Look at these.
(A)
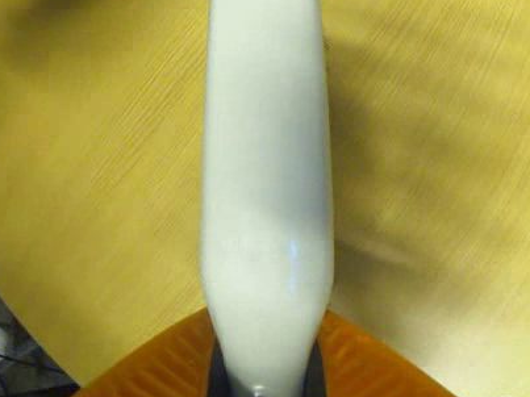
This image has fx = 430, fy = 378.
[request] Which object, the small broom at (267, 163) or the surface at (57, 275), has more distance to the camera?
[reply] The surface at (57, 275)
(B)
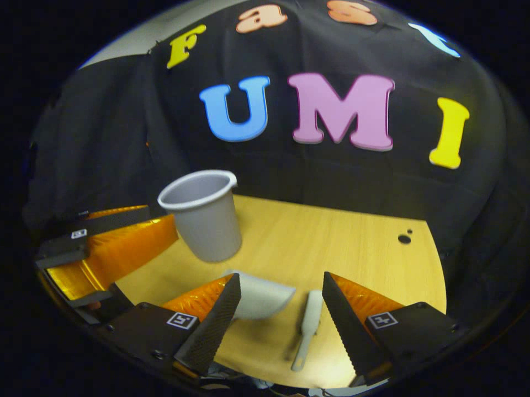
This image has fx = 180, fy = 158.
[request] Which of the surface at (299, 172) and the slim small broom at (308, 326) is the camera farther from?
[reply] The surface at (299, 172)
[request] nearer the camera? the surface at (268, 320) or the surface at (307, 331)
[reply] The surface at (307, 331)
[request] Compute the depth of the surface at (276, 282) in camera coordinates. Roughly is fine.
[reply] 27 centimetres
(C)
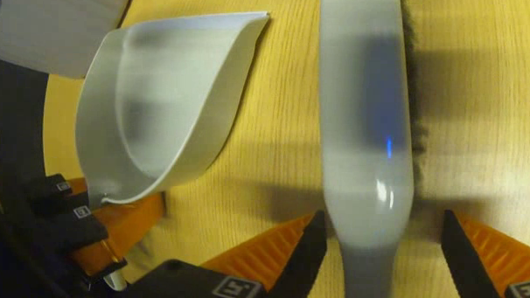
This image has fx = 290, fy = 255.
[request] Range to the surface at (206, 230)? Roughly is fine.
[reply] 23 centimetres
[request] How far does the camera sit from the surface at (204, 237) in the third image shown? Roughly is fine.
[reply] 23 centimetres
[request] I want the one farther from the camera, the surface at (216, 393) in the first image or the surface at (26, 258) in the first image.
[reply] The surface at (26, 258) in the first image
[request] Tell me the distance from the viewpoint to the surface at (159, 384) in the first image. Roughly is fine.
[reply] 9 centimetres
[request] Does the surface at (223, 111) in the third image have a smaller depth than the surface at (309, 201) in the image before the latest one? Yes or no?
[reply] Yes
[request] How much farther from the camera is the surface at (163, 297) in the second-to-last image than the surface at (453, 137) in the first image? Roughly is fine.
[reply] 8 centimetres
